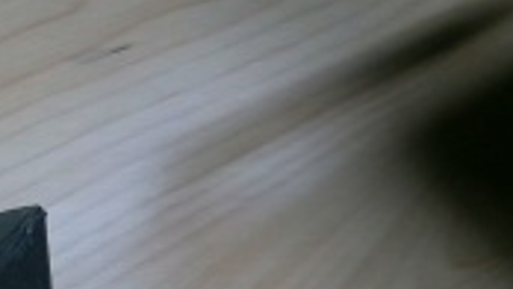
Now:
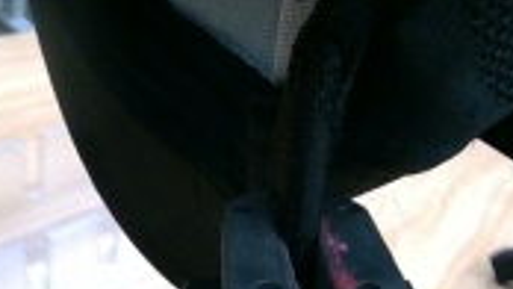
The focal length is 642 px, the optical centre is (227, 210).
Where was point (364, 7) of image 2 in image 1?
moved
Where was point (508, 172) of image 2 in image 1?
out of view
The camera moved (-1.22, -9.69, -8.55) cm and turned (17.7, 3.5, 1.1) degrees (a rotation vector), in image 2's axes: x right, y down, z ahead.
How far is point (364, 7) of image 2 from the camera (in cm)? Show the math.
In image 1: it moved, so can't triangulate
Depth ≈ 7.9 cm
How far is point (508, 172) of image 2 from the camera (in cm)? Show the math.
In image 1: out of view, so can't triangulate
Depth ≈ 57.6 cm
